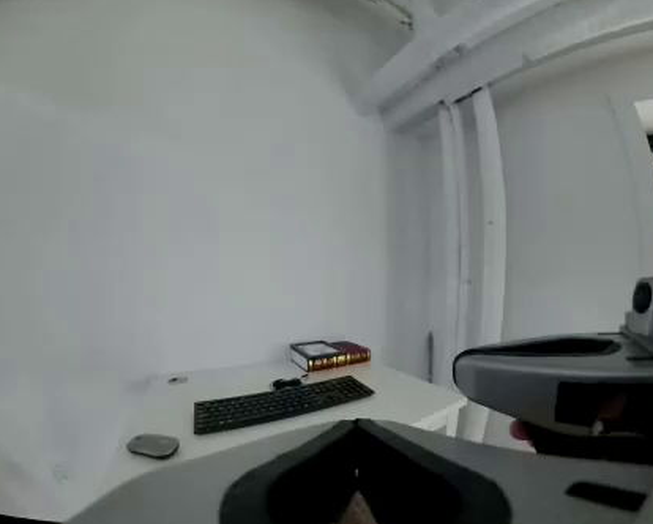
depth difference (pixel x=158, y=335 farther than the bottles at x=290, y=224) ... Not visible
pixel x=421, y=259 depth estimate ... 1263 mm
